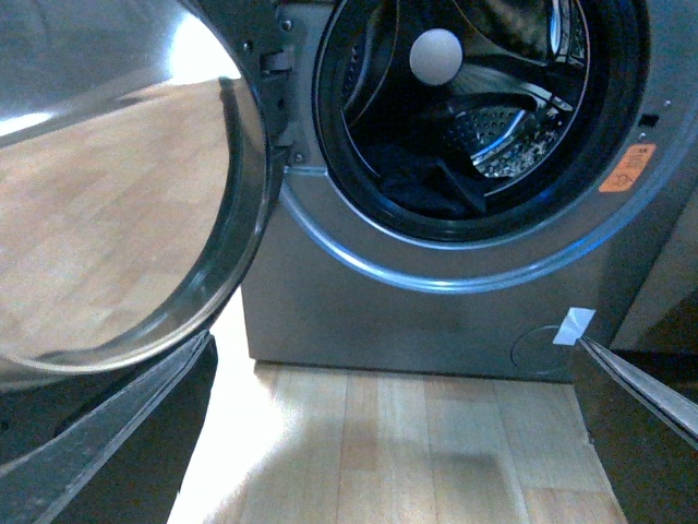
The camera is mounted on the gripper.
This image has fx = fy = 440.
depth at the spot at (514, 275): 0.659 m
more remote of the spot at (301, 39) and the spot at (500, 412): The spot at (500, 412)
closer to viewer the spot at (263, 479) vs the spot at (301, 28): The spot at (301, 28)
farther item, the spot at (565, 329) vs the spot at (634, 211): The spot at (565, 329)
